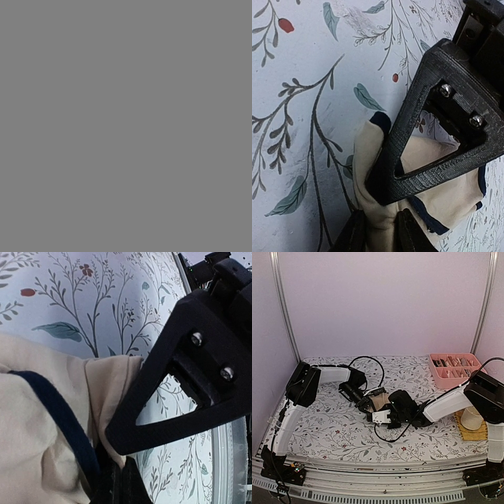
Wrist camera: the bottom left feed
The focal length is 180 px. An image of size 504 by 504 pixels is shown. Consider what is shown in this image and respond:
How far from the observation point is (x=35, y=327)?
0.09 metres

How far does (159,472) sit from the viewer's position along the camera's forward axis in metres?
0.14

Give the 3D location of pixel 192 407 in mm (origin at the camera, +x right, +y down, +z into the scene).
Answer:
(83, 37, 211)

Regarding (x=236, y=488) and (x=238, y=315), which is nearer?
(x=238, y=315)

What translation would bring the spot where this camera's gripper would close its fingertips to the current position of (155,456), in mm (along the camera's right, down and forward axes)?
(27, 14, 42)

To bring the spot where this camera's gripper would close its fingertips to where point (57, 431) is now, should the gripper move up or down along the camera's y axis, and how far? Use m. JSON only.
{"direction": "up", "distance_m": 0.027}

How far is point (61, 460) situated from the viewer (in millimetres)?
70

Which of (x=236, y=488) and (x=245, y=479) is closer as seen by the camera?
(x=236, y=488)

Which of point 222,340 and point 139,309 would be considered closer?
point 222,340

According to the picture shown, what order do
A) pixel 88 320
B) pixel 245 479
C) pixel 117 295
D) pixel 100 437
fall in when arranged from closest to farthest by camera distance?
pixel 100 437 → pixel 88 320 → pixel 117 295 → pixel 245 479

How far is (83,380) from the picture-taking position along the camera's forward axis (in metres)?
0.10

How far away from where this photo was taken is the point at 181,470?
0.16 metres

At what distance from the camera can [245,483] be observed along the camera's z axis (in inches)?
20.07

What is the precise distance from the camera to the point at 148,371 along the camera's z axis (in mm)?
80

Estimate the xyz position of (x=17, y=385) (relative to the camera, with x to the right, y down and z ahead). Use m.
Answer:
(-0.043, 0.003, 0.062)

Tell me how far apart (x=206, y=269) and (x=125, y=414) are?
48.9 centimetres

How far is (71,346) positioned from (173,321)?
2.36 inches

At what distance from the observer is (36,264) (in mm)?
92

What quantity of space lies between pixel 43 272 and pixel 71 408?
0.294 feet

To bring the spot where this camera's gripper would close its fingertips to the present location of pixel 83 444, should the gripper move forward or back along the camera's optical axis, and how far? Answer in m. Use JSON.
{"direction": "back", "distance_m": 0.020}

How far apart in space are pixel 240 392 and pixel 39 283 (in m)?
0.12

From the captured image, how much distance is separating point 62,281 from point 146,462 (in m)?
0.14

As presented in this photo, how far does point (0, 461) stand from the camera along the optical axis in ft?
0.16

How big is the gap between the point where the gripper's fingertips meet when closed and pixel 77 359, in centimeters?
6.7

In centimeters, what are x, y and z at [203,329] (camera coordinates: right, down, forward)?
(3.4, -2.1, 7.2)

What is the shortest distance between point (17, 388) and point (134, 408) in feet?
0.17

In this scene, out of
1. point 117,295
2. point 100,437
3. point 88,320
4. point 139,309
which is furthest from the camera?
point 139,309
